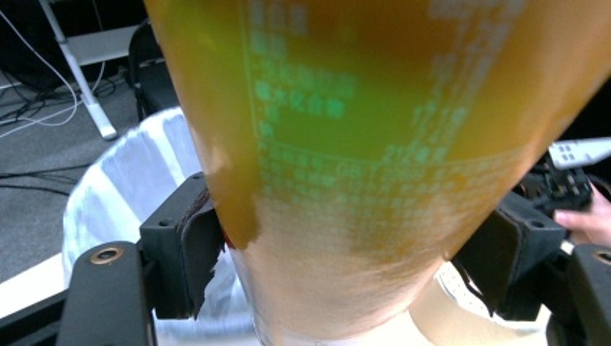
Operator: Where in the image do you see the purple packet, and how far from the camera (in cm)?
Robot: I can't see the purple packet here.
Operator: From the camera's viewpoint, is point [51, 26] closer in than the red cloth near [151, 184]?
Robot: I can't tell, because I don't see any red cloth.
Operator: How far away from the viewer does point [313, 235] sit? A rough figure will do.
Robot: 6 centimeters
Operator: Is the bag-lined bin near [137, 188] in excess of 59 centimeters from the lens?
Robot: no
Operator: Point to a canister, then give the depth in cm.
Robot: [373, 157], 4 centimeters
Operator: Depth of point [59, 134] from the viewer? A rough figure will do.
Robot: 164 centimeters
